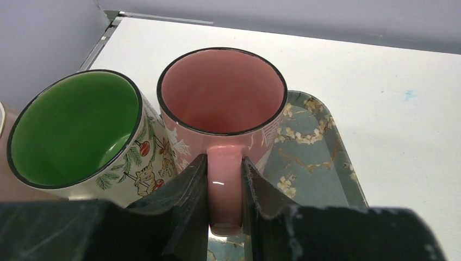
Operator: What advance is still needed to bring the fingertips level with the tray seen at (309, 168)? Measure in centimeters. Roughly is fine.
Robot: 5cm forward.
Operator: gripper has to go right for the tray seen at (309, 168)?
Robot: yes
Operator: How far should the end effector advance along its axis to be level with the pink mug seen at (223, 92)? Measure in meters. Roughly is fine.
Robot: 0.06m from the fingertips.
